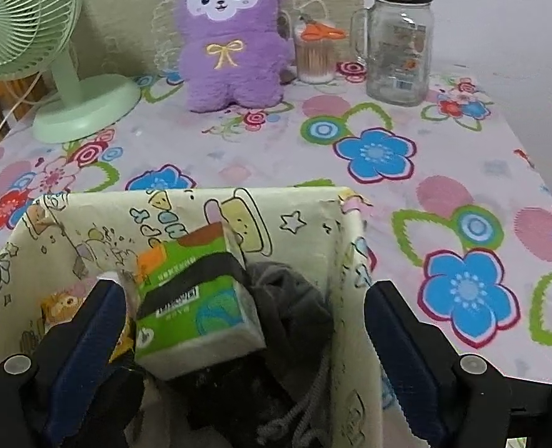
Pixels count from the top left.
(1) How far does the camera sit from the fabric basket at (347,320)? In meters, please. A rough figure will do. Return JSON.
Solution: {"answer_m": 0.16}
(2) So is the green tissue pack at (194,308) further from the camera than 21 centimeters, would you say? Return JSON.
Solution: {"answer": false}
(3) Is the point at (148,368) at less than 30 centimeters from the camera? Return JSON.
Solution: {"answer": true}
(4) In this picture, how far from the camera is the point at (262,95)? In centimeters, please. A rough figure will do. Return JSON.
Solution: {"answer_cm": 43}
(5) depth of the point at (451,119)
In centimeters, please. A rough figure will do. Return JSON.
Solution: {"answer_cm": 40}
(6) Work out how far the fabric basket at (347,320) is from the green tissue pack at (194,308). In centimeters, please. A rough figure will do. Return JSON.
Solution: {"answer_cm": 6}
